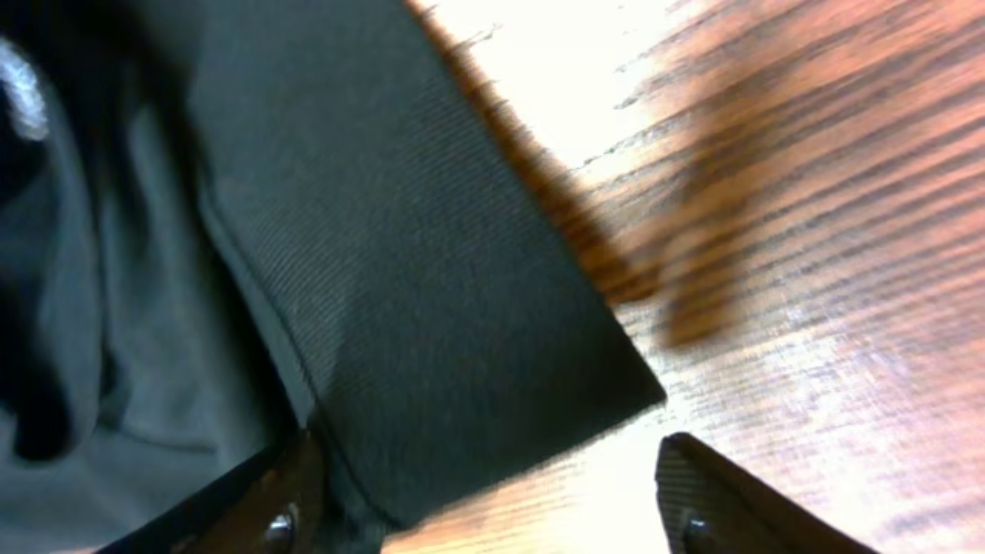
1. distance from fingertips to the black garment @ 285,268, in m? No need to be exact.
Estimated at 0.06 metres.
